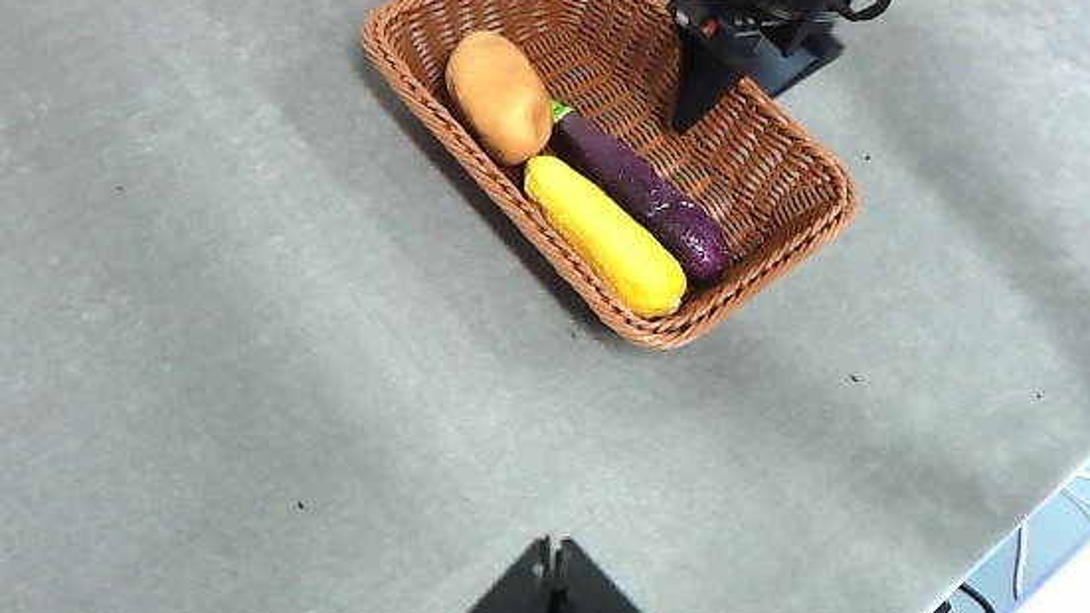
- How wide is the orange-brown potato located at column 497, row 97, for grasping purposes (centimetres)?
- 5.6 centimetres
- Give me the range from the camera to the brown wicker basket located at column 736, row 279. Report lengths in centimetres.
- 51.9 centimetres
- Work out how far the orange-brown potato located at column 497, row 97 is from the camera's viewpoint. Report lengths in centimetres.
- 56.6 centimetres
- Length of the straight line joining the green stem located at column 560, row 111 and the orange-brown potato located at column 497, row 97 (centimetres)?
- 4.9 centimetres
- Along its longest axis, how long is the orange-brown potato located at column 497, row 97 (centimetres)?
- 9.2 centimetres
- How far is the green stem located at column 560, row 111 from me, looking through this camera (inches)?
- 23.4 inches
